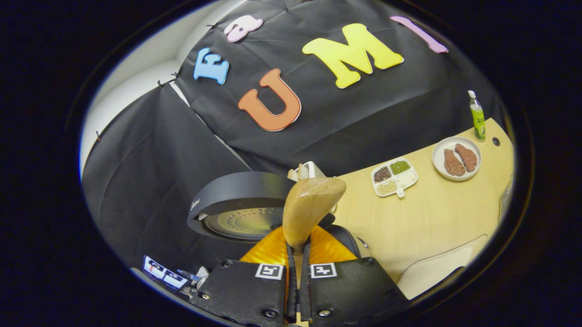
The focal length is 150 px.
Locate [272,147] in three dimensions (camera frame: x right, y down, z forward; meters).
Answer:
(-0.113, -0.121, 0.796)

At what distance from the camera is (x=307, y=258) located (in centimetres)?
8.0

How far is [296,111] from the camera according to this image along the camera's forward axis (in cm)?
64.5

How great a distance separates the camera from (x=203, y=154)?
69.4cm

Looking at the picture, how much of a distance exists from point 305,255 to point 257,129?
0.769m

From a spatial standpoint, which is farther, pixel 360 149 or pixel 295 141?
pixel 295 141

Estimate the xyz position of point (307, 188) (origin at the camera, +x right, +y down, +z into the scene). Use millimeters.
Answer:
(9, 15, 86)

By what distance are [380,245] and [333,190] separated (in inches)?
15.11

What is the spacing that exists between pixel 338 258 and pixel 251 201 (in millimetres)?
99

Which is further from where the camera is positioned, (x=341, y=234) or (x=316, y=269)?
(x=341, y=234)

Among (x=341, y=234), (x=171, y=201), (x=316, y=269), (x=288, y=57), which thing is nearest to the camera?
(x=316, y=269)

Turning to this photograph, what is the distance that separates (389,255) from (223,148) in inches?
33.68

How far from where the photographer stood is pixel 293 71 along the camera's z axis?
1.709 ft

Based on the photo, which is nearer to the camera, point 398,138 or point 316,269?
point 316,269

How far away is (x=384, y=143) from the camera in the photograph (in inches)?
22.35

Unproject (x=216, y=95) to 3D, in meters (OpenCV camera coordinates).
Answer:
(-0.448, -0.476, 0.674)

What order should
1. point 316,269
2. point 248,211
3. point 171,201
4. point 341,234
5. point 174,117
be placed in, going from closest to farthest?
1. point 316,269
2. point 248,211
3. point 341,234
4. point 174,117
5. point 171,201

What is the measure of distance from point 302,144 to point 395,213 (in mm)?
554

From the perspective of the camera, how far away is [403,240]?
251 mm

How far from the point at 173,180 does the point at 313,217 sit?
1057mm

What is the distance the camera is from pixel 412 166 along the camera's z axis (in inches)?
15.72

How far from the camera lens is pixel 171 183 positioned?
0.748 metres

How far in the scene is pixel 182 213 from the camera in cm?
78.5
